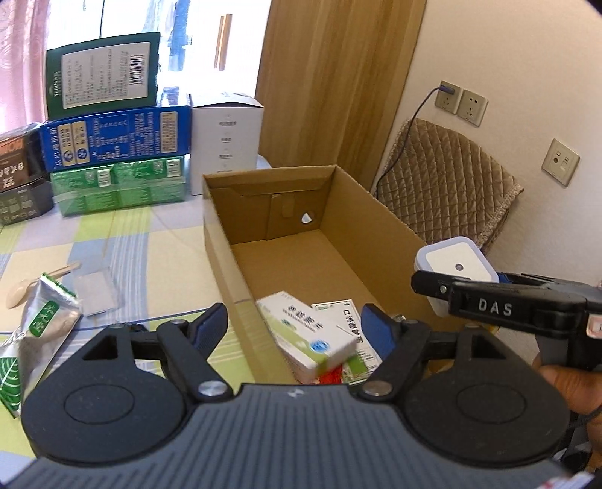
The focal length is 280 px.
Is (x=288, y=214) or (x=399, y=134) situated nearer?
(x=288, y=214)

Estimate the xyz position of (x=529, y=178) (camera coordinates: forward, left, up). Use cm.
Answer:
(48.7, -55.9, 14.7)

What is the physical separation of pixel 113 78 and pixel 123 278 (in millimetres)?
301

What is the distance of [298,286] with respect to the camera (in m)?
0.39

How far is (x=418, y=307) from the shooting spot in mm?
318

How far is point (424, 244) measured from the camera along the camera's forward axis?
298 millimetres

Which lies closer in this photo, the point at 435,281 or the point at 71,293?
the point at 435,281

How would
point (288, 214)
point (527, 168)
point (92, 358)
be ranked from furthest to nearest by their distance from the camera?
point (527, 168)
point (288, 214)
point (92, 358)

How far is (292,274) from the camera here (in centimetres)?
40.6

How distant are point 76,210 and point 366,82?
791 millimetres

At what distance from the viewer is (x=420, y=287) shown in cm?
17.7

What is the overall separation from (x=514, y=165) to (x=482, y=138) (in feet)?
0.39

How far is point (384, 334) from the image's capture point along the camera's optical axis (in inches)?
4.11

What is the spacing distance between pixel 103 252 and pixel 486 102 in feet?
2.95

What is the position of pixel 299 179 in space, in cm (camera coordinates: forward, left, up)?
(40.3, -0.6, 8.8)

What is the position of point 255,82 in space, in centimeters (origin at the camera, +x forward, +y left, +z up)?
(59.0, 9.6, 37.5)

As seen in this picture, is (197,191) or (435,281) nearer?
(435,281)

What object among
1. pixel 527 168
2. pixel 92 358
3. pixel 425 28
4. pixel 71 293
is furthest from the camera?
pixel 425 28

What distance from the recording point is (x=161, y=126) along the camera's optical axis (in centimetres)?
39.1

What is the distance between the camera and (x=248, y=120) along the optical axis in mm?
466

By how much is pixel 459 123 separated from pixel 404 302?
58.9 centimetres

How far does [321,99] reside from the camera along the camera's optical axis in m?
0.69

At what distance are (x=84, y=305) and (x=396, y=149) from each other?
0.84 metres
